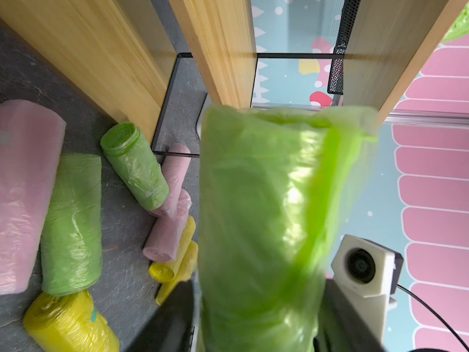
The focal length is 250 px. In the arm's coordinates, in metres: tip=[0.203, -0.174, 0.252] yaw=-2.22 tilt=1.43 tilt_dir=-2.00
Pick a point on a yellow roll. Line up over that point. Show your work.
Yellow roll: at (64, 323)
Going straight down, the gripper lands: left of the picture
Offset right in the picture ≈ 0.088 m
Offset up in the picture ≈ -0.134 m
Picture right, in the arm's axes = (cos(yaw), sin(yaw)) = (cos(-2.22), sin(-2.22)) = (-0.605, -0.797)
Picture up, in the arm's axes = (-sin(yaw), cos(yaw)) = (0.797, -0.605)
Move = offset right × picture right + offset up × picture up = 0.088 × (-0.605, -0.797) + (-0.134) × (0.797, -0.605) = (-0.160, 0.011) m
Goal = tip + move = (0.203, -0.174) + (-0.160, 0.011) = (0.043, -0.163) m
Distance to move = √((-0.160)² + 0.011²) = 0.160 m
Lined up to begin with (within 0.02 m)? 0.160 ≥ 0.02, so no
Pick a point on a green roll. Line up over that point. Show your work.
Green roll: at (130, 155)
Going straight down, the gripper lands: left of the picture
Offset right in the picture ≈ 0.210 m
Offset up in the picture ≈ -0.005 m
Picture right, in the arm's axes = (cos(yaw), sin(yaw)) = (cos(-2.22), sin(-2.22)) = (-0.605, -0.797)
Picture up, in the arm's axes = (-sin(yaw), cos(yaw)) = (0.797, -0.605)
Move = offset right × picture right + offset up × picture up = 0.210 × (-0.605, -0.797) + (-0.005) × (0.797, -0.605) = (-0.131, -0.164) m
Goal = tip + move = (0.203, -0.174) + (-0.131, -0.164) = (0.072, -0.338) m
Distance to move = √((-0.131)² + (-0.164)²) = 0.210 m
Lined up to begin with (within 0.02 m)? 0.210 ≥ 0.02, so no
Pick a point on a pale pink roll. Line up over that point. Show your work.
Pale pink roll: at (164, 239)
Going straight down, the gripper lands: left of the picture
Offset right in the picture ≈ 0.285 m
Offset up in the picture ≈ -0.169 m
Picture right, in the arm's axes = (cos(yaw), sin(yaw)) = (cos(-2.22), sin(-2.22)) = (-0.605, -0.797)
Picture up, in the arm's axes = (-sin(yaw), cos(yaw)) = (0.797, -0.605)
Move = offset right × picture right + offset up × picture up = 0.285 × (-0.605, -0.797) + (-0.169) × (0.797, -0.605) = (-0.307, -0.125) m
Goal = tip + move = (0.203, -0.174) + (-0.307, -0.125) = (-0.104, -0.299) m
Distance to move = √((-0.307)² + (-0.125)²) = 0.331 m
Lined up to begin with (within 0.02 m)? 0.331 ≥ 0.02, so no
